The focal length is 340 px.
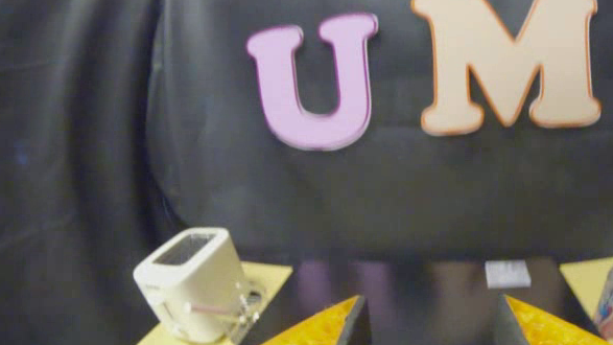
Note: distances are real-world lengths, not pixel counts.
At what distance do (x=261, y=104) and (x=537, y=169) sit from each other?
599 millimetres

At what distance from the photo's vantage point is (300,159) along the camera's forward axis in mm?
741

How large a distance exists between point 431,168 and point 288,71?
1.235 ft

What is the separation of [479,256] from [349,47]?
57.0 cm

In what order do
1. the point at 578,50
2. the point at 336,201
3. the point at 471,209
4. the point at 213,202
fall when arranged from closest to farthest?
the point at 578,50, the point at 471,209, the point at 336,201, the point at 213,202

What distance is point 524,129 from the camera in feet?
1.749

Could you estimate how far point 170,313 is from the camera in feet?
1.619

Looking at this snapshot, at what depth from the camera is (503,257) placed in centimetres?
62.2

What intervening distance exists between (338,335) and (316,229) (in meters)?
0.675

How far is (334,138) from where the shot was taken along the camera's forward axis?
0.698 m

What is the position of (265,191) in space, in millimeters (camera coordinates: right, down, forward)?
(-98, 50, 802)

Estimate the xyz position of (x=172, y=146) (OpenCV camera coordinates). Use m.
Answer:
(-0.378, -0.075, 0.893)

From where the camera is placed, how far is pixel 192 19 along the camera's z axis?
78.4cm

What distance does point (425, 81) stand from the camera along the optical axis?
1.930 feet

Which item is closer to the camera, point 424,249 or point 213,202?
point 424,249

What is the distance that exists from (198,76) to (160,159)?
277 mm

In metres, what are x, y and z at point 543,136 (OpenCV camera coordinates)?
(0.433, -0.080, 0.521)

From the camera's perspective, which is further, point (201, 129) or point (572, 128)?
point (201, 129)

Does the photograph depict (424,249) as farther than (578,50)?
Yes

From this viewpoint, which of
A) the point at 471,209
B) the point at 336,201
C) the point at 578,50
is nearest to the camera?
the point at 578,50

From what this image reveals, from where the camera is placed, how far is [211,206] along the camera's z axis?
88.9 centimetres

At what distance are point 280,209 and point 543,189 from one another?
57.9cm

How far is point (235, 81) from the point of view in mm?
761
